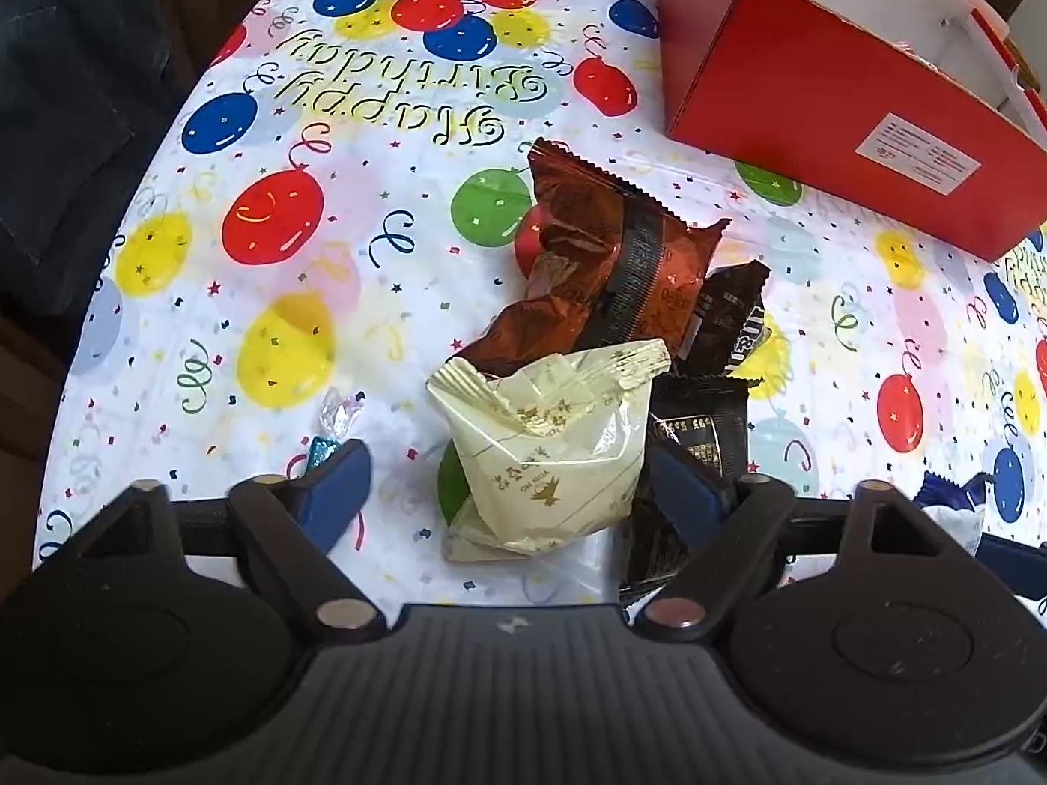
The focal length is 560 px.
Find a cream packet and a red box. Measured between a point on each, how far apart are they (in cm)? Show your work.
Cream packet: pixel (548, 443), depth ~ 14.1 cm
Red box: pixel (818, 61), depth ~ 21.1 cm
Difference across the image ~ 20.0 cm
Depth difference = 21.1 - 14.1 = 7.0 cm
Distance = sqrt(difference across the image**2 + depth difference**2) = sqrt(20.0**2 + 7.0**2) = 21.2 cm
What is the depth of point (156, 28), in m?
0.354
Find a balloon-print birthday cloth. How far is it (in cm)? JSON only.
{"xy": [320, 233], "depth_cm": 22.4}
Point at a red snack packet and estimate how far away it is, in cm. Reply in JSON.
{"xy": [619, 270], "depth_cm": 17.4}
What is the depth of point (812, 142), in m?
0.257
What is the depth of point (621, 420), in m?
0.145
